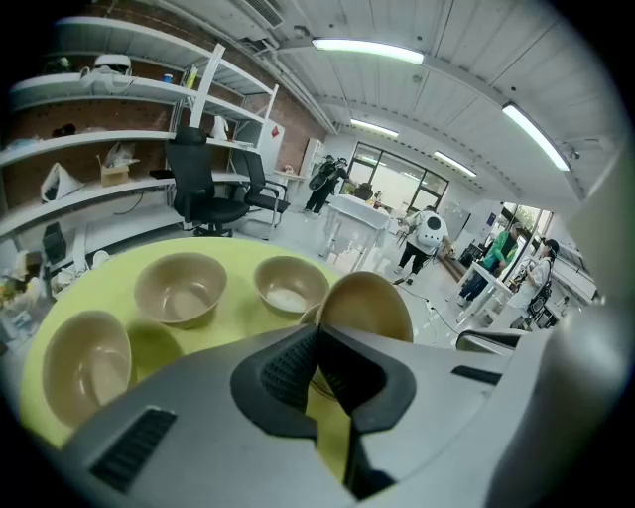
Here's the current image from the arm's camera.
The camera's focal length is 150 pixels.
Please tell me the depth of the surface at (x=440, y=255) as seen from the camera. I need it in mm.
around 4461 millimetres
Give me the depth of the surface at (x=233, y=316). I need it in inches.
around 7.1 inches
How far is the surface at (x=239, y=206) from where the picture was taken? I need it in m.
around 1.274 metres
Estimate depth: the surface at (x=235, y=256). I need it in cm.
around 28.6 centimetres
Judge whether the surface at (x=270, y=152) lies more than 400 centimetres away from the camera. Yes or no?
no
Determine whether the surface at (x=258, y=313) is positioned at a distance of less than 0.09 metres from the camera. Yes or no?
no
